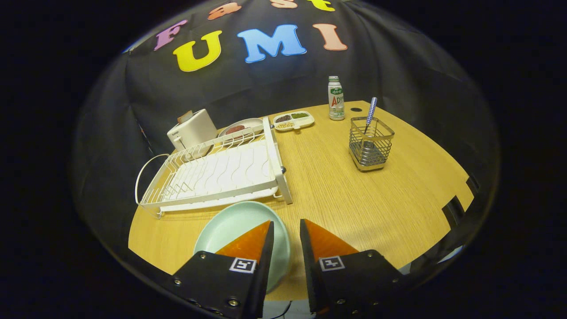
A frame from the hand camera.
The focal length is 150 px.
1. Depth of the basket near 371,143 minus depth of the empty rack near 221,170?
-139mm
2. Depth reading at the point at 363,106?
630mm
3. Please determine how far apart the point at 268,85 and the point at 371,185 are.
751mm
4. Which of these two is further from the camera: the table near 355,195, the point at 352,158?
the point at 352,158
